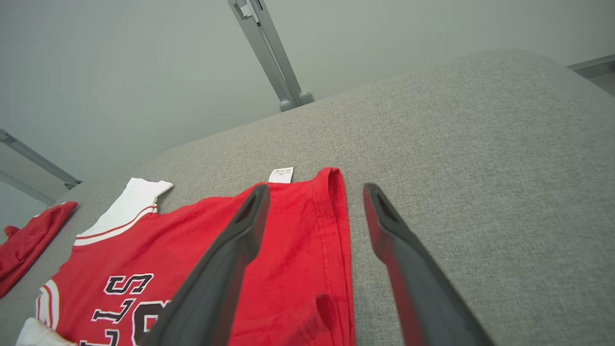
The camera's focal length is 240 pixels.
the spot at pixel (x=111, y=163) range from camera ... 790 millimeters
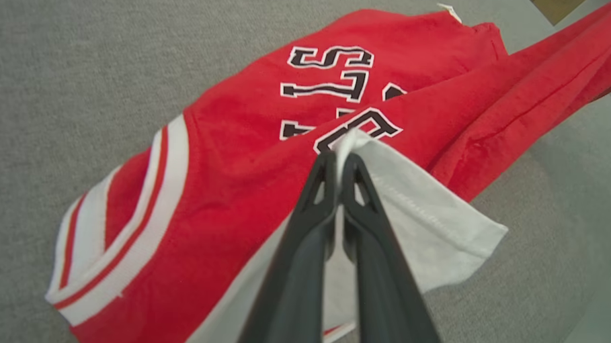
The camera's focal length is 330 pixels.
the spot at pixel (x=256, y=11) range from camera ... 254 millimeters
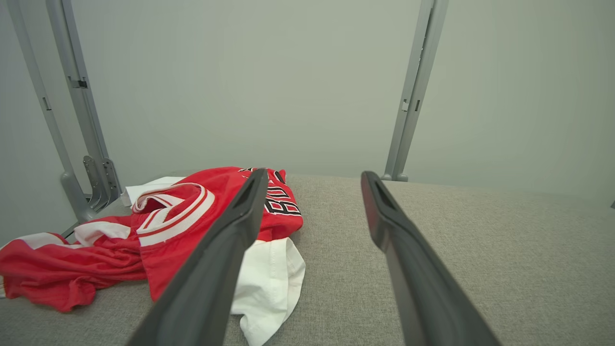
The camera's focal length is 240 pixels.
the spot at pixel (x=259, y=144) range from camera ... 684 millimeters
